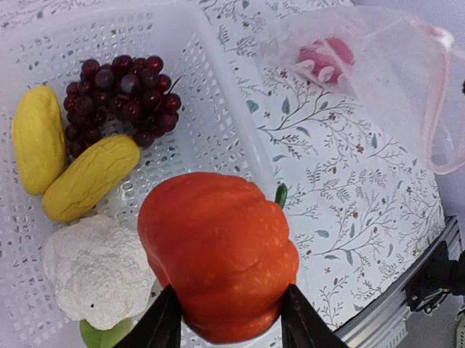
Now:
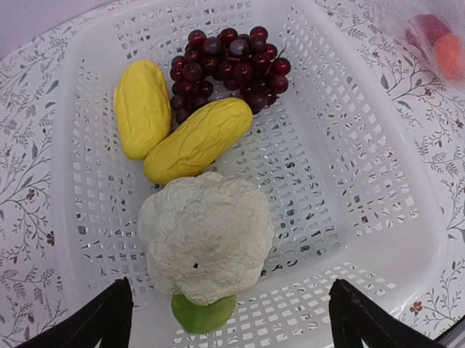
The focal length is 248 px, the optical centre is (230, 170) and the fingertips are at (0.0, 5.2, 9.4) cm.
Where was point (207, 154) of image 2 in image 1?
[96, 195]
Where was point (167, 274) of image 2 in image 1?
[71, 310]
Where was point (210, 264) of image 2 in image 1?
[103, 304]
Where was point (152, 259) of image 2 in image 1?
[58, 298]
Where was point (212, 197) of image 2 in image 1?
[99, 249]
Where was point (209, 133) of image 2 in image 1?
[96, 178]
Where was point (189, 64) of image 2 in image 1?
[81, 99]
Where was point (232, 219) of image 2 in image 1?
[116, 269]
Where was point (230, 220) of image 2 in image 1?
[115, 270]
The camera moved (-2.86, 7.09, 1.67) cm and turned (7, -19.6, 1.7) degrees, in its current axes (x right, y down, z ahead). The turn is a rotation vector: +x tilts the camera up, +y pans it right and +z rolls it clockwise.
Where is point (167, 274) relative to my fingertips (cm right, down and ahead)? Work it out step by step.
Match in image 1: (71, 310)
Lens distortion: too large to triangulate
Depth by eye ~ 16.6 cm
Right of the camera ~ -4.6 cm
Down from the camera ~ 7.6 cm
From the fingertips = (right, down, depth) - fingertips = (-4.6, 7.6, 16.6) - (0.0, 5.2, 9.4) = (-4.6, 2.4, 7.2) cm
If I closed now, would that point be between the fingertips? no
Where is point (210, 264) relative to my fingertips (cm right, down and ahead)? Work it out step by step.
Match in image 1: (103, 304)
Lens distortion: too large to triangulate
Depth by eye ~ 16.0 cm
Right of the camera ~ -1.4 cm
Down from the camera ~ 6.4 cm
From the fingertips = (right, down, depth) - fingertips = (-1.4, 6.4, 16.0) - (0.0, 5.2, 9.4) = (-1.4, 1.2, 6.6) cm
If I closed now, would that point be between the fingertips? no
